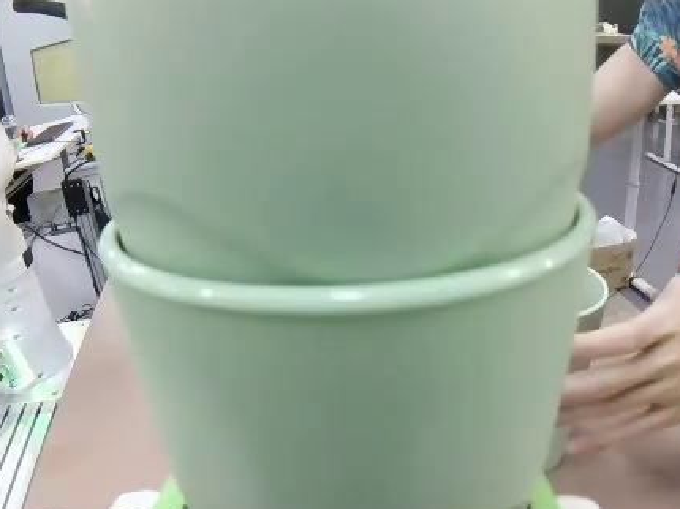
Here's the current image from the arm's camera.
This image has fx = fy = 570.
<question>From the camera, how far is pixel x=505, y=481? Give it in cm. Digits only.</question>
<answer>8.4</answer>
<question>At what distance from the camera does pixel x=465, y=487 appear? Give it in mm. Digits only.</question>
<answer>79</answer>
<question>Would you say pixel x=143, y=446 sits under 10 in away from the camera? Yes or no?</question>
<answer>No</answer>
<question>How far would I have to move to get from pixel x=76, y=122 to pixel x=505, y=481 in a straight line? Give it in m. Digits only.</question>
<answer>3.425</answer>
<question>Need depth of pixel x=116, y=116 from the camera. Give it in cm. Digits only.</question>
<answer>6.6</answer>
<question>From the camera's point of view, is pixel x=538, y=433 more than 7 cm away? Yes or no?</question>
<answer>Yes</answer>
